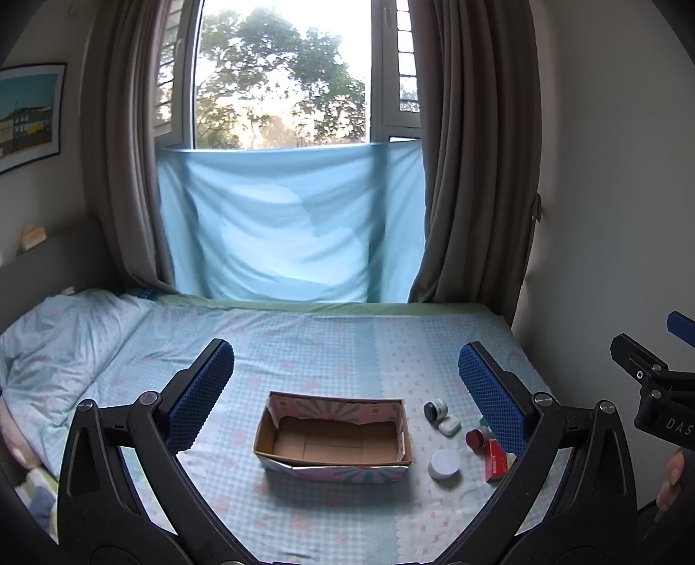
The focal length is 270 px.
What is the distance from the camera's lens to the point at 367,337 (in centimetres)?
89.1

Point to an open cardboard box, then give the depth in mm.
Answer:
(332, 439), 546 mm

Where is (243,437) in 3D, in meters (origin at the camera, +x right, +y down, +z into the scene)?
(-0.260, 0.426, 0.528)

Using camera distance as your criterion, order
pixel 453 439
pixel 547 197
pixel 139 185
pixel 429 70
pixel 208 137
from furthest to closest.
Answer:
1. pixel 208 137
2. pixel 139 185
3. pixel 547 197
4. pixel 429 70
5. pixel 453 439

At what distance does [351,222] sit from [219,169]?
663 millimetres

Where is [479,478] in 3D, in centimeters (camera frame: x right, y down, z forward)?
(30.0, 48.3, 40.6)

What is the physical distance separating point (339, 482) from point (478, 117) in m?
1.154

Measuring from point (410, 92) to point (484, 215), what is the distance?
605 millimetres

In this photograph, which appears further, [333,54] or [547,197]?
[333,54]

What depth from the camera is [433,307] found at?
105.0cm

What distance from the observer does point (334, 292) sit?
1337mm

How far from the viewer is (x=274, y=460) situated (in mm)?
411

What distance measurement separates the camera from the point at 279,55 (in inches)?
35.13

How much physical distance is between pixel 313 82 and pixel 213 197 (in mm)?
697

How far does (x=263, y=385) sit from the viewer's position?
27.18 inches

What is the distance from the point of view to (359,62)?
0.912m

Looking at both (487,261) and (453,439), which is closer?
(453,439)

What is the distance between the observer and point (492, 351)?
2.584 feet
